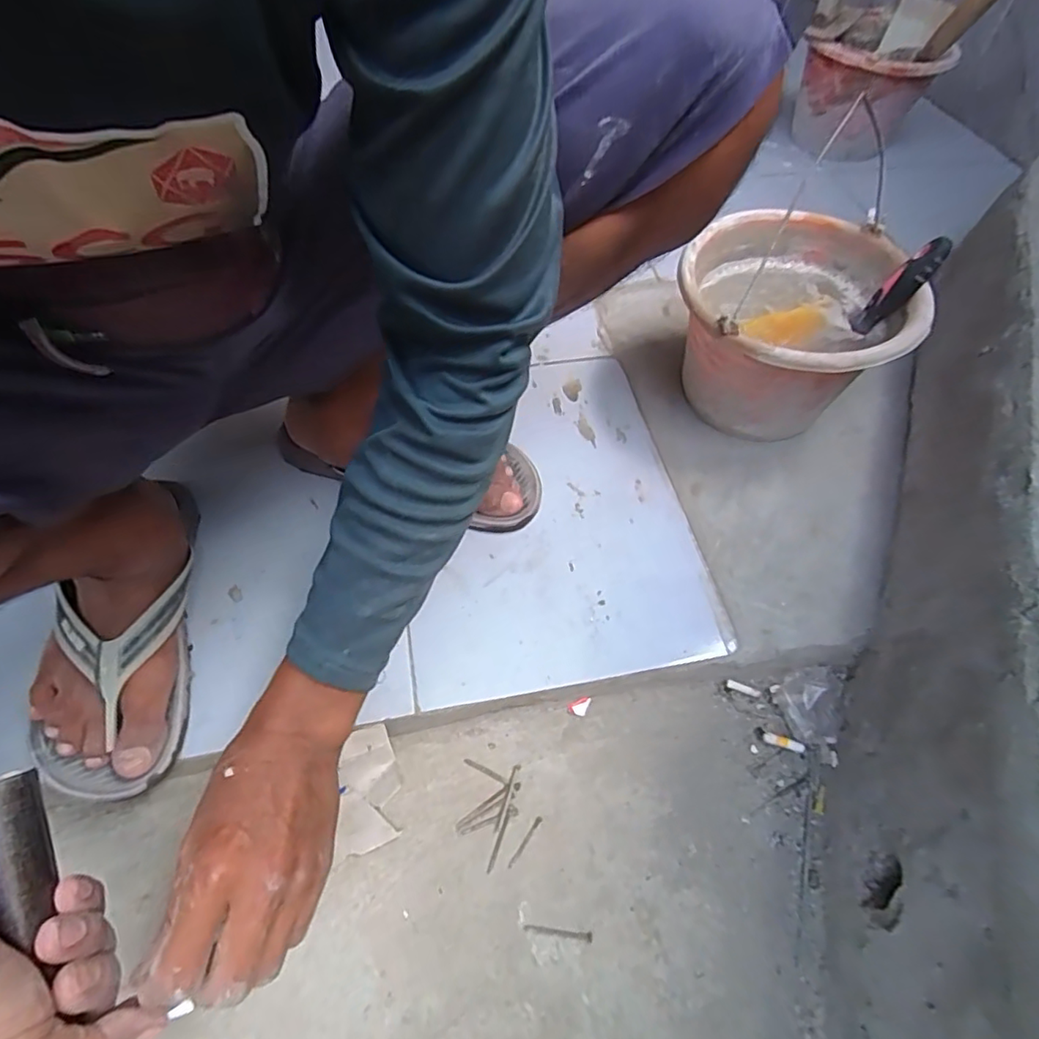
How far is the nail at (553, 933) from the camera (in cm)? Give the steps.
Opposite edges: (522, 929), (592, 938)
True size ≈ 5.1 cm
Apparent size = √((592 - 522)² + (938 - 929)²) = 71 px
Focal length ≈ 580 px
Depth = focal length · true size / apparent size = 580 · 5.1 / 71 = 41.7 cm
